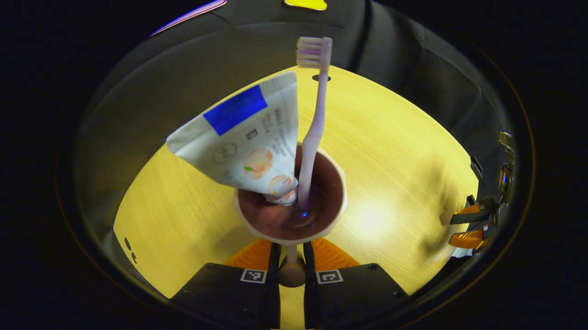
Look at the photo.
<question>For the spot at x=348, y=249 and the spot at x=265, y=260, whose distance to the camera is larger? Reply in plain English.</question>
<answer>Of the pair the spot at x=348, y=249 and the spot at x=265, y=260, the one farther out is the spot at x=348, y=249.</answer>
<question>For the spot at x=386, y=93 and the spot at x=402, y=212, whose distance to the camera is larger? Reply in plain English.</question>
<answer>Of the pair the spot at x=386, y=93 and the spot at x=402, y=212, the one farther out is the spot at x=386, y=93.</answer>
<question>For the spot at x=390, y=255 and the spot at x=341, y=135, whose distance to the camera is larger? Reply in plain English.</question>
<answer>Of the pair the spot at x=390, y=255 and the spot at x=341, y=135, the one farther out is the spot at x=341, y=135.</answer>
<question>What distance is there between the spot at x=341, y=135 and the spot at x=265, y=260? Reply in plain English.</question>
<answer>The 3D distance between the spot at x=341, y=135 and the spot at x=265, y=260 comes to 25.2 cm.</answer>
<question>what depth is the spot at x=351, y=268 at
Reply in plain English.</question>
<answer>The spot at x=351, y=268 sits 6.4 cm from the camera.</answer>
